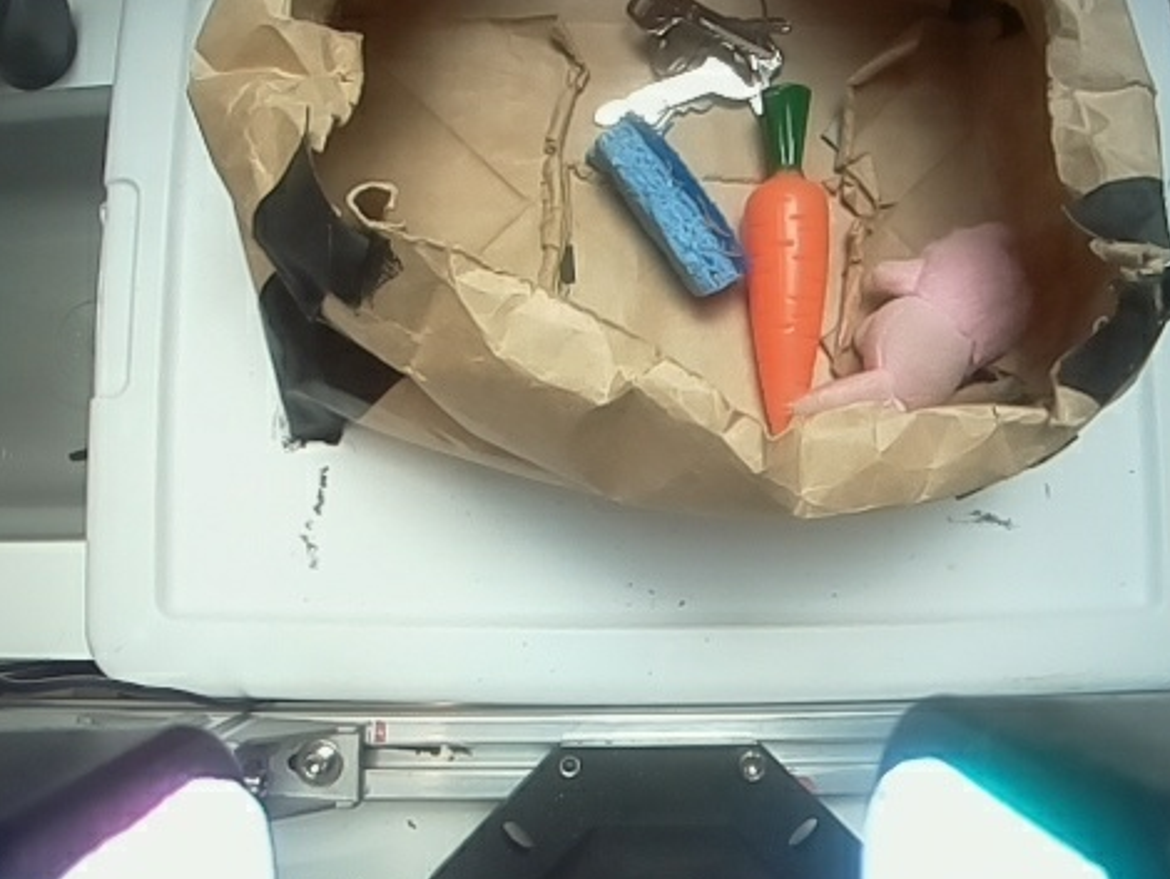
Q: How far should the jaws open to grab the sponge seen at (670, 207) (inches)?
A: Best guess: 1.0 in.
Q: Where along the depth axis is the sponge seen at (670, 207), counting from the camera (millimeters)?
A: 283 mm.
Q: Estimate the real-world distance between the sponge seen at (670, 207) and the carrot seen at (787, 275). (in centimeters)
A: Straight line: 4.7 cm.
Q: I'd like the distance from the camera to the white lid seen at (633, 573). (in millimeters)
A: I'd estimate 296 mm.
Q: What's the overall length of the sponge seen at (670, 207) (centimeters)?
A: About 7.3 cm, I think.
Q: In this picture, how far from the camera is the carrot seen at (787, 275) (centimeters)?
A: Close to 28.5 cm.
